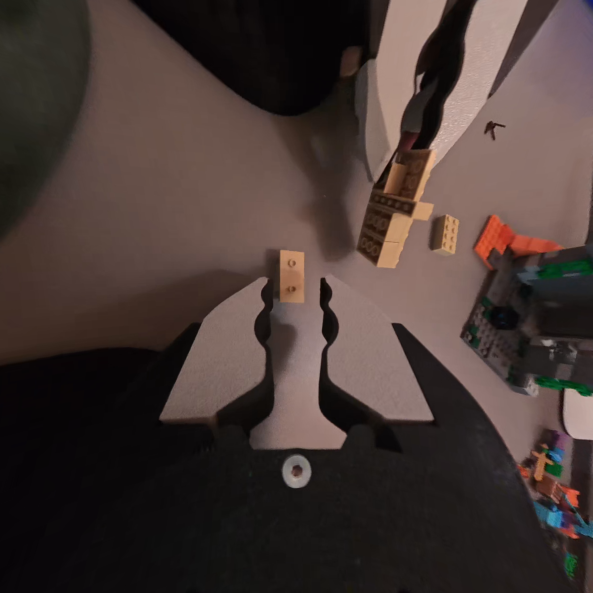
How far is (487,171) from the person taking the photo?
25.5 centimetres

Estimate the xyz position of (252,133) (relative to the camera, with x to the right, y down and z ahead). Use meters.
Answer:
(-0.029, -0.108, 0.164)

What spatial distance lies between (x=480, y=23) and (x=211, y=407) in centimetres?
19.9

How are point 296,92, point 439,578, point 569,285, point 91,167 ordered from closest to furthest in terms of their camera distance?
point 439,578 < point 91,167 < point 296,92 < point 569,285

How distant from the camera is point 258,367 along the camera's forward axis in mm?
76

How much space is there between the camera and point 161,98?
0.145 meters

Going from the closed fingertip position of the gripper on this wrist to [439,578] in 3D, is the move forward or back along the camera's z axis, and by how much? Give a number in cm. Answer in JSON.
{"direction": "back", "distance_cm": 10.6}

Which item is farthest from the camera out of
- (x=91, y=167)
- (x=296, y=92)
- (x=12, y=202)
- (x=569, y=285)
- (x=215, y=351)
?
(x=569, y=285)

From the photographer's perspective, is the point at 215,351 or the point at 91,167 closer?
the point at 215,351

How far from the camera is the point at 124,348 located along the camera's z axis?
128mm

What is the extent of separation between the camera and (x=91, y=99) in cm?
13.2

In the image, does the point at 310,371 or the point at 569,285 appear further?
the point at 569,285

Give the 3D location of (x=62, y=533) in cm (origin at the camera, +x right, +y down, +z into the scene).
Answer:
(-4.2, 4.3, 4.5)

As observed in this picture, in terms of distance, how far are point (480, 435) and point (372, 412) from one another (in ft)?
0.082

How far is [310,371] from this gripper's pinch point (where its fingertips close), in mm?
66

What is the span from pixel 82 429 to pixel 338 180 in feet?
0.677

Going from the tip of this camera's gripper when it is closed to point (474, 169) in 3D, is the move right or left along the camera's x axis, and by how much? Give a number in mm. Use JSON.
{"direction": "right", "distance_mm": 178}

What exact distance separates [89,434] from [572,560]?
17.50 inches

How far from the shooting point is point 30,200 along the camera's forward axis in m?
0.119

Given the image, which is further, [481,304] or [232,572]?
[481,304]

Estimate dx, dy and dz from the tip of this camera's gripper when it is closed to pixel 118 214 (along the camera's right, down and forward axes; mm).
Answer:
(-96, -36, -10)

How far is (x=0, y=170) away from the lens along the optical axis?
0.326 ft

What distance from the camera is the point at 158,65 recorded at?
0.476 feet

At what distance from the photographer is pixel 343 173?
0.622 ft

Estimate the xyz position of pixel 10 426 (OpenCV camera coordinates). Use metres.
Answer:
(-0.114, 0.051, 0.099)

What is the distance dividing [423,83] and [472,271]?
163mm

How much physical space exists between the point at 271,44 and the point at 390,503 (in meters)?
0.221
